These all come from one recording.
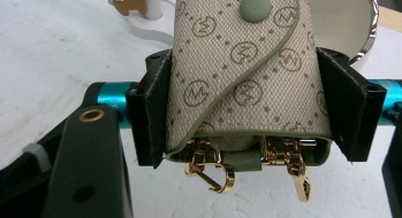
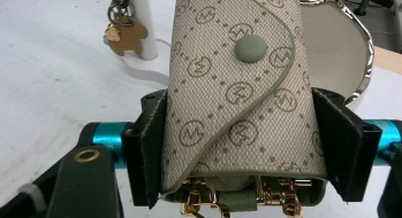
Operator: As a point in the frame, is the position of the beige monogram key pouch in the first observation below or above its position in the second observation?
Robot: Above.
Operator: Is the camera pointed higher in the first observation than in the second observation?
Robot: No.
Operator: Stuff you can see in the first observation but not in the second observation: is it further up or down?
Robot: Down.
